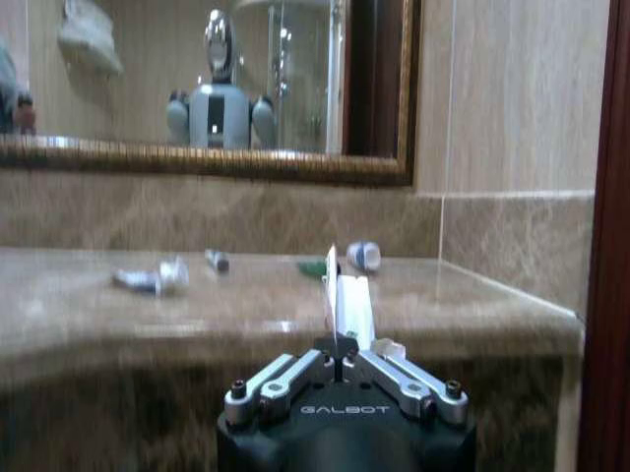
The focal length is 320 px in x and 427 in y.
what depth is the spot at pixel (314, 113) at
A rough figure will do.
247 centimetres.
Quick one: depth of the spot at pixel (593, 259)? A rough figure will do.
40 centimetres.
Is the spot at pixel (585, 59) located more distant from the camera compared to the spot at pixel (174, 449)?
Yes.
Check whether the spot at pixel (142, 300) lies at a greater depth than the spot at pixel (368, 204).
No.
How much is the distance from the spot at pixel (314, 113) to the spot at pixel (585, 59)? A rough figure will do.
214 centimetres.
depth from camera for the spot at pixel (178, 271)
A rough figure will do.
44 centimetres.
